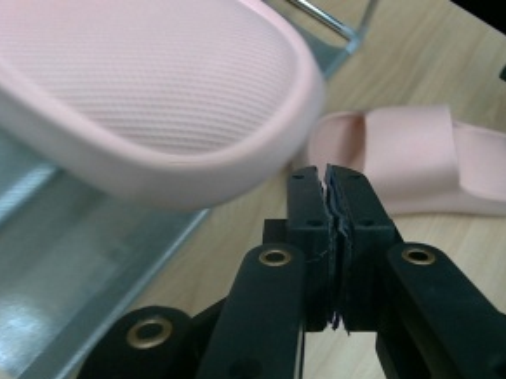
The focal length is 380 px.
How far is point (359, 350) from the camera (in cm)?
31.0
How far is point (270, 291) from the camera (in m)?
0.069
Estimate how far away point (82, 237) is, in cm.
30.7
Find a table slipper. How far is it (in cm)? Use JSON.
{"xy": [442, 166], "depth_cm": 30.5}
